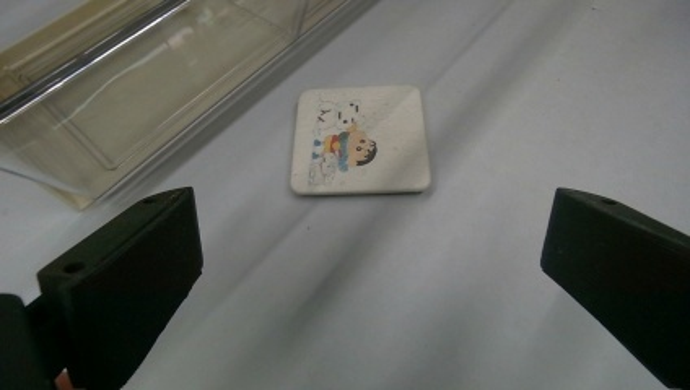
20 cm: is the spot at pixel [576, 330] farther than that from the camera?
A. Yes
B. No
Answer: B
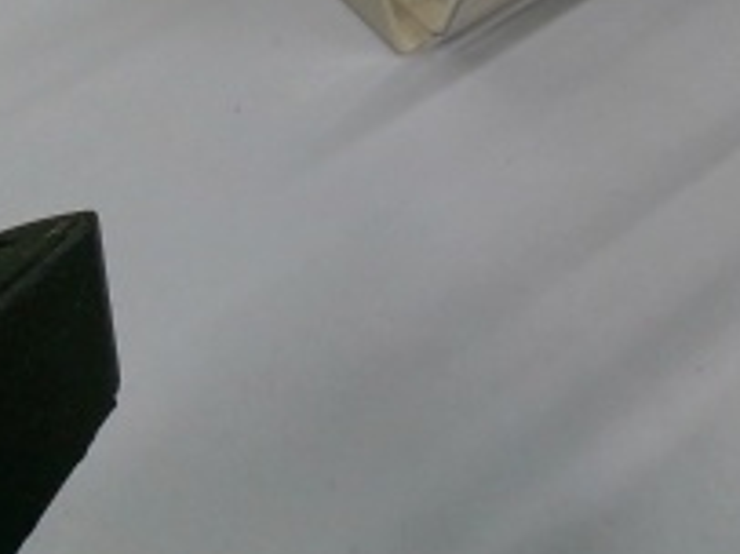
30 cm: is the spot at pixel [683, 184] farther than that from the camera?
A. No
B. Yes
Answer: A
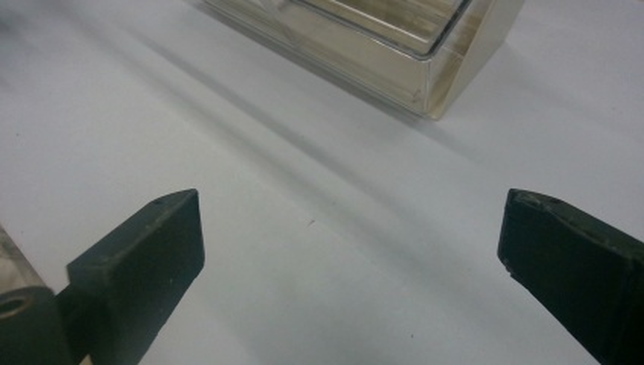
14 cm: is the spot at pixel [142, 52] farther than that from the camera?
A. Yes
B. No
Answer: A
